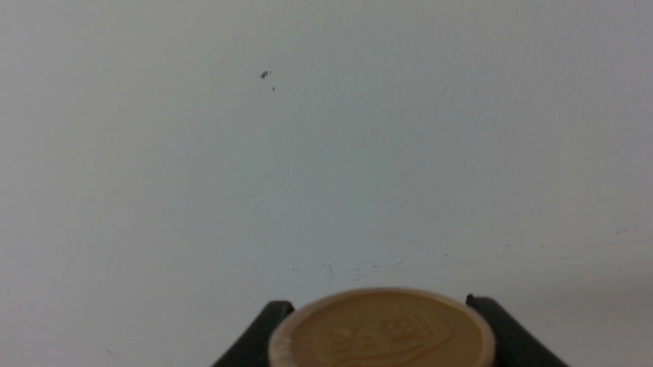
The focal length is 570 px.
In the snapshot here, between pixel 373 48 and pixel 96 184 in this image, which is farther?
pixel 96 184

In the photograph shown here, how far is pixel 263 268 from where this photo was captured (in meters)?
0.348

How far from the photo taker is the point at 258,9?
0.879ft

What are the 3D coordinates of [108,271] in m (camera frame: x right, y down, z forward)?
(-0.143, 0.058, 0.386)

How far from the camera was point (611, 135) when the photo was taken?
25.1 centimetres

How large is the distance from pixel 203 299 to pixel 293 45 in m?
0.186

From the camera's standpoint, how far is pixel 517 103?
255 mm

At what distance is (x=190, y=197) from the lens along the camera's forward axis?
1.101 ft

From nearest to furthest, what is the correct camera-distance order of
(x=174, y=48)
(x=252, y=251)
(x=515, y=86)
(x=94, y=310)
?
(x=515, y=86) < (x=174, y=48) < (x=252, y=251) < (x=94, y=310)

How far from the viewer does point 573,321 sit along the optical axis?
1.001ft

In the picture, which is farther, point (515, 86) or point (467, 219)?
point (467, 219)

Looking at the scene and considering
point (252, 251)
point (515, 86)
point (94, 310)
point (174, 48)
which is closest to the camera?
point (515, 86)

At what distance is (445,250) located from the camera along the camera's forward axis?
1.001 feet

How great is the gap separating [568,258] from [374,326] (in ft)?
0.754

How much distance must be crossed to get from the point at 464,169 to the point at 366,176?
50 mm

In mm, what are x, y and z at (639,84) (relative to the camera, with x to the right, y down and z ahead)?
(132, -42, 237)

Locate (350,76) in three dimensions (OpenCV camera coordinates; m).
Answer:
(0.011, -0.051, 0.272)

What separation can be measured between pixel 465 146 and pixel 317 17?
0.302 ft

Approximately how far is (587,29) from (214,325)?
0.285 m

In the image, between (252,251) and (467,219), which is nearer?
(467,219)

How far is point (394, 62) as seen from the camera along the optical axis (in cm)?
26.2

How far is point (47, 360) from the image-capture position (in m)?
0.459

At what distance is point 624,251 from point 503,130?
3.49 inches
